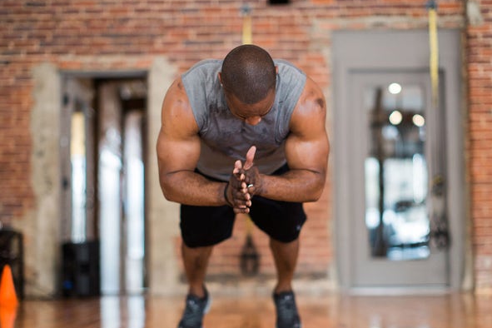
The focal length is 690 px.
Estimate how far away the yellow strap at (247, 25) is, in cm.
591.0
